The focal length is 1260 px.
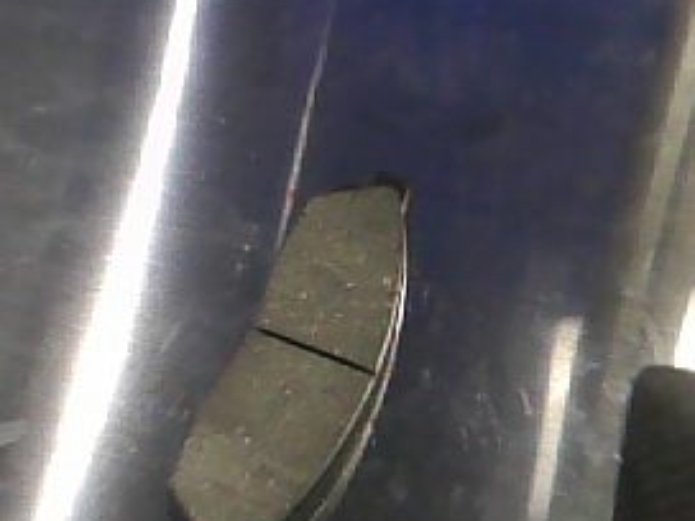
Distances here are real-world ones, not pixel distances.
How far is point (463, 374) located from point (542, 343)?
21 millimetres

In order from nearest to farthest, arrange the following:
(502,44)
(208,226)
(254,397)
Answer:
(254,397) → (208,226) → (502,44)

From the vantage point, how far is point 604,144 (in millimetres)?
349

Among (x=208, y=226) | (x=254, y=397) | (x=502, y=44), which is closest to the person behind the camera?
(x=254, y=397)

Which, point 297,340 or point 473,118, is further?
point 473,118

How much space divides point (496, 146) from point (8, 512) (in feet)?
0.519

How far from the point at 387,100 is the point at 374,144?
0.049 feet

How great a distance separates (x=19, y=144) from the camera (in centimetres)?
34.6

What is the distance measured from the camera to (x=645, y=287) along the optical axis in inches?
12.97

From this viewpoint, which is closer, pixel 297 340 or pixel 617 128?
pixel 297 340

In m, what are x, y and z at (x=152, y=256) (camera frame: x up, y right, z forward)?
(0.001, -0.051, 0.331)

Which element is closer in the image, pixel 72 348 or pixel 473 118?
pixel 72 348

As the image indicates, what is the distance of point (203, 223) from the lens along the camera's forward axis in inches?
13.21

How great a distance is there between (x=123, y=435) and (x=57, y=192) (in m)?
0.072

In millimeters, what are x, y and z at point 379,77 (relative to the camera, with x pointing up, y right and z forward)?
(52, 9, 359)

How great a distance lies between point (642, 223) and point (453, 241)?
0.048 metres

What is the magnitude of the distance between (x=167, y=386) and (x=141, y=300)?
25 mm

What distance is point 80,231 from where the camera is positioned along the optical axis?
1.097ft

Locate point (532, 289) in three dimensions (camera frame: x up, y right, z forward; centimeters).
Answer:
(-0.7, 4.6, 32.9)

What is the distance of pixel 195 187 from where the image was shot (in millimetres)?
341

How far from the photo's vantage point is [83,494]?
0.302 meters

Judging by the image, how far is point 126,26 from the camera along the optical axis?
0.366 meters

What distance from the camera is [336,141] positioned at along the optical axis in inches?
13.71
